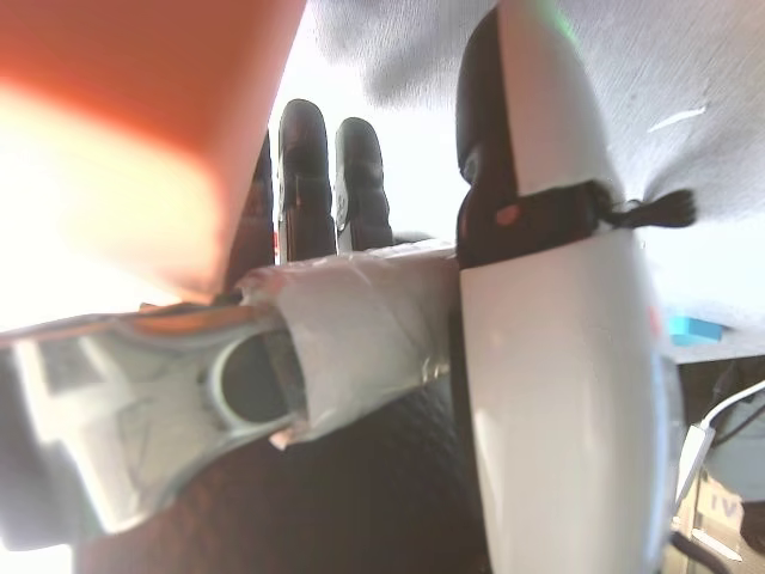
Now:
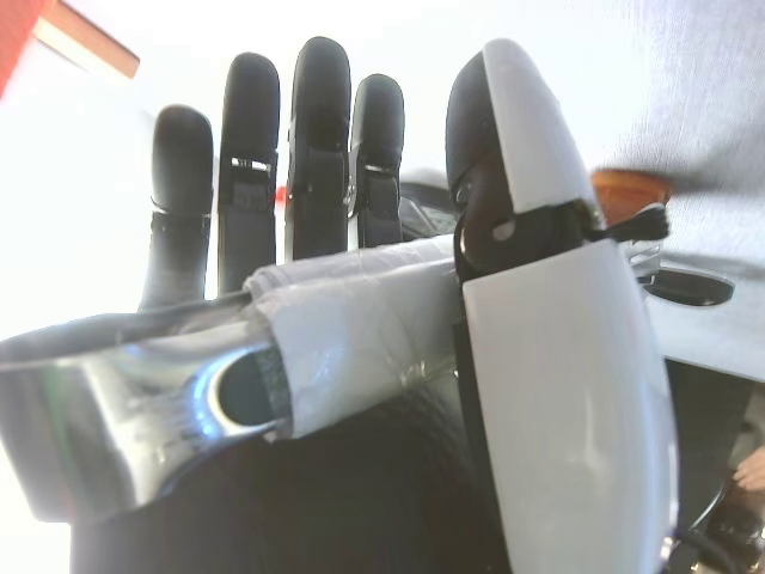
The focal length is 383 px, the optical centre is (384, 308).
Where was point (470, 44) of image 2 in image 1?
hidden
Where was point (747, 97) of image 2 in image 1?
[681, 235]
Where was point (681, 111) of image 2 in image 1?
[640, 234]
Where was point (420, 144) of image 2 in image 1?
[425, 217]
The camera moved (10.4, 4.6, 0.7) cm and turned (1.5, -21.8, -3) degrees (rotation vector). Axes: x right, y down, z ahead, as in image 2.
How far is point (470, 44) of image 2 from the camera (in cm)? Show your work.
Match in image 1: hidden, so can't triangulate
Depth ≈ 14.1 cm
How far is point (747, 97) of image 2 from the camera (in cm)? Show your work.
Match in image 1: (681, 235)
Lens distortion: too large to triangulate
Depth ≈ 12.0 cm
